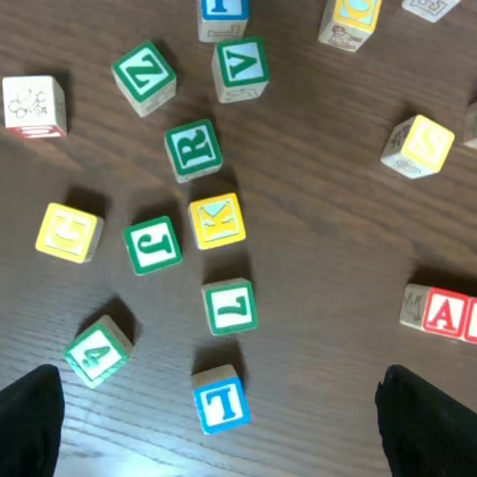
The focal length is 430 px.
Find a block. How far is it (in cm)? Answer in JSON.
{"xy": [145, 78], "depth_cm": 26.5}
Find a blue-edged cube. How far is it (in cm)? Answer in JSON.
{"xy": [219, 391], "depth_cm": 26.7}
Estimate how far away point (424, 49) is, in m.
0.317
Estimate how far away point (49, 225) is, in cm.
25.8
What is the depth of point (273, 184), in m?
0.303
